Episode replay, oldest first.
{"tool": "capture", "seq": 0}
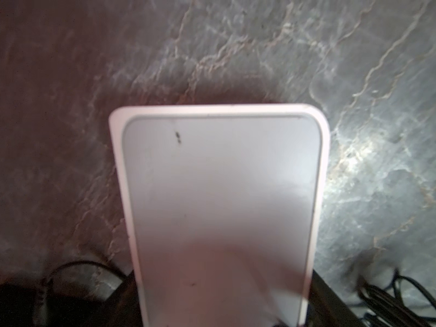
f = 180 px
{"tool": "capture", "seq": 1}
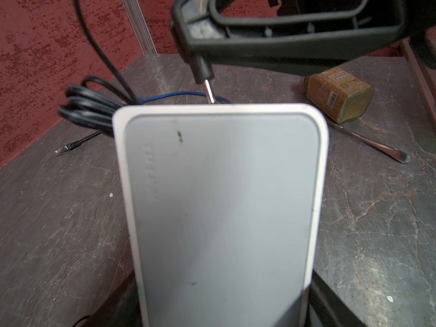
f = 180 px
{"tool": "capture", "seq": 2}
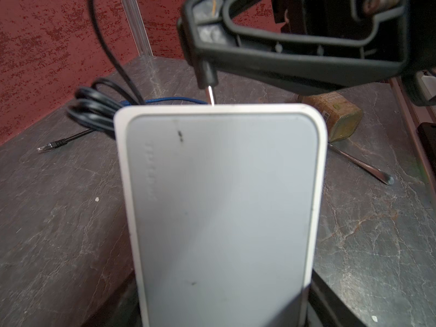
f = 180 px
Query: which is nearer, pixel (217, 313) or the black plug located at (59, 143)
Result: Pixel (217, 313)
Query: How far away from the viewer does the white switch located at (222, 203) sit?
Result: 65mm
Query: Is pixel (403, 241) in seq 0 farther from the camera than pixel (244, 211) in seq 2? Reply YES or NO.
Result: YES
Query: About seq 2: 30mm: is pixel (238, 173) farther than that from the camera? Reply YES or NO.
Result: YES
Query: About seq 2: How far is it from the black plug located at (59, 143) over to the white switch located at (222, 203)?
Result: 409mm
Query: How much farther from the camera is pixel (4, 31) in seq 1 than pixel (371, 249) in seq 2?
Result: 158mm
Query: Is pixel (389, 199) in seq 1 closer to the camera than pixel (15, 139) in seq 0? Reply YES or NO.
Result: NO
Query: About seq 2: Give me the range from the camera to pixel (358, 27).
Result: 67mm
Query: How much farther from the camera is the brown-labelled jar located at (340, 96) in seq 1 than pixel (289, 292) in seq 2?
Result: 193mm
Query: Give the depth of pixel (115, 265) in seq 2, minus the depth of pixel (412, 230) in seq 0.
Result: 125mm
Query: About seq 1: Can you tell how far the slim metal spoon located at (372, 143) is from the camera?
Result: 258mm
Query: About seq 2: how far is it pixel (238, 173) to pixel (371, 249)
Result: 230mm
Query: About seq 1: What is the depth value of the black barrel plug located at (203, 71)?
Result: 71mm
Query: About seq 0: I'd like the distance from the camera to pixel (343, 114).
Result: 76mm
